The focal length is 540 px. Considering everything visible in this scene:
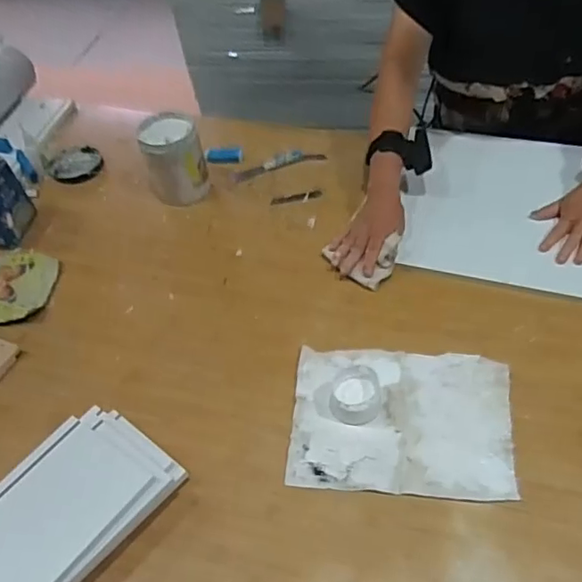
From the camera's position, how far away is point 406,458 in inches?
24.44

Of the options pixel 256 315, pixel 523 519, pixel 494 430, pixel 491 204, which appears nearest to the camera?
pixel 523 519

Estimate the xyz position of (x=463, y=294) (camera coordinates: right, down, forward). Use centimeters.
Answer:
(26.1, 1.1, 80.8)

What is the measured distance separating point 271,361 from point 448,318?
268mm

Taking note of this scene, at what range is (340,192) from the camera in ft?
3.303

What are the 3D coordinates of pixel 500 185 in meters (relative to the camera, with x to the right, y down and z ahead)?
(0.361, -0.170, 0.949)

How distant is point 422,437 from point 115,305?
0.527 meters

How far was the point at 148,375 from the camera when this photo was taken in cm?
77.0

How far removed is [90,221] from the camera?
103.9 cm

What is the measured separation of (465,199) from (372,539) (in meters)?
0.614

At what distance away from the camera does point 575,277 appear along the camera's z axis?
0.814 metres

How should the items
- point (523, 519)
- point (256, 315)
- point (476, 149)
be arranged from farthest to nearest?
point (476, 149), point (256, 315), point (523, 519)

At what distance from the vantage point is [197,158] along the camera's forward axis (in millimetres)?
997

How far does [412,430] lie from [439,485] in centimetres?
8.3

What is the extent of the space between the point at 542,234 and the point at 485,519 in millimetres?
486

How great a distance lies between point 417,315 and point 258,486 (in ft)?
1.131

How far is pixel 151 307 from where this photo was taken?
2.858ft

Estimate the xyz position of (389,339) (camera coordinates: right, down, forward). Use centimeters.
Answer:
(14.3, 7.4, 76.7)

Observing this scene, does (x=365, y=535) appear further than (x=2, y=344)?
No

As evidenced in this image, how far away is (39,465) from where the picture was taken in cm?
61.3

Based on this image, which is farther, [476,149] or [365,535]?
[476,149]

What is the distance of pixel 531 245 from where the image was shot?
847mm

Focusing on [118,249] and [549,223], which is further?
[118,249]
